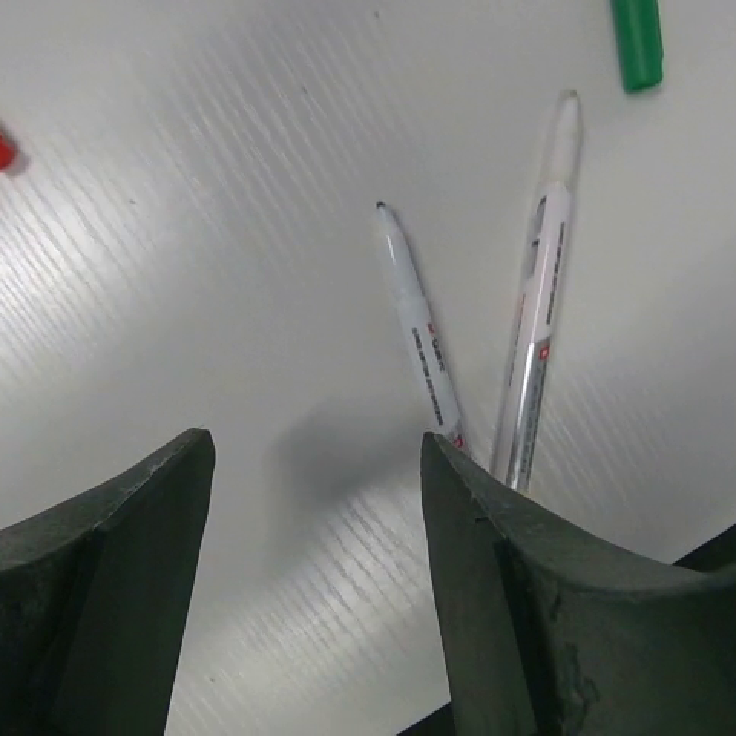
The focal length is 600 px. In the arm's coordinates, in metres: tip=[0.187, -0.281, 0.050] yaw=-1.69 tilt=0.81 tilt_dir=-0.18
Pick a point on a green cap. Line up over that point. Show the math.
Green cap: pixel (646, 54)
Spot straight below the gripper: (338, 422)
Error right in the picture: about 0.090 m
Error up in the picture: about 0.111 m
Picture right, in the arm's axes = (cos(yaw), sin(yaw)) = (cos(-1.69), sin(-1.69)) = (-0.119, -0.993)
Picture up, in the arm's axes = (-sin(yaw), cos(yaw)) = (0.993, -0.119)
Move = error right * picture right + error up * picture up = 0.090 * (-0.119, -0.993) + 0.111 * (0.993, -0.119) = (0.100, -0.103) m
Goal = tip + move = (0.187, -0.281) + (0.100, -0.103) = (0.287, -0.384) m
Length of the move = sqrt(0.100^2 + (-0.103)^2) = 0.144 m
Lined up before the move (within 0.02 m)? 0.144 >= 0.02, so no
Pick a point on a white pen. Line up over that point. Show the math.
White pen: pixel (554, 198)
Spot straight below the gripper: (338, 422)
Error right in the picture: about 0.064 m
Error up in the picture: about 0.068 m
Picture right, in the arm's axes = (cos(yaw), sin(yaw)) = (cos(-1.69), sin(-1.69)) = (-0.119, -0.993)
Picture up, in the arm's axes = (-sin(yaw), cos(yaw)) = (0.993, -0.119)
Move = error right * picture right + error up * picture up = 0.064 * (-0.119, -0.993) + 0.068 * (0.993, -0.119) = (0.060, -0.072) m
Goal = tip + move = (0.187, -0.281) + (0.060, -0.072) = (0.247, -0.353) m
Length of the move = sqrt(0.060^2 + (-0.072)^2) = 0.094 m
Lined up before the move (within 0.02 m)? 0.094 >= 0.02, so no
